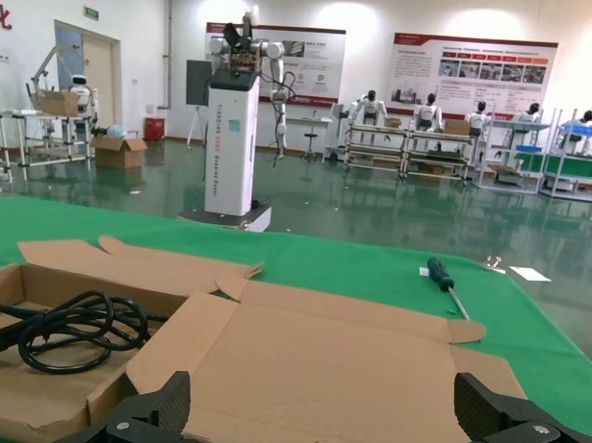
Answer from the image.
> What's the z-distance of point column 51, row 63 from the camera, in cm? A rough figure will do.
The depth is 524 cm.
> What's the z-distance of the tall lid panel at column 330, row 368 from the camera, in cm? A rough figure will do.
The depth is 34 cm.
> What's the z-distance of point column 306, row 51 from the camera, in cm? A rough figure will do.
The depth is 649 cm.
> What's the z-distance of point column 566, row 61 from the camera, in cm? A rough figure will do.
The depth is 595 cm.
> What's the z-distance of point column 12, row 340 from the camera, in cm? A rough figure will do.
The depth is 36 cm.
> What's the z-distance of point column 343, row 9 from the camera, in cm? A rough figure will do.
The depth is 628 cm.
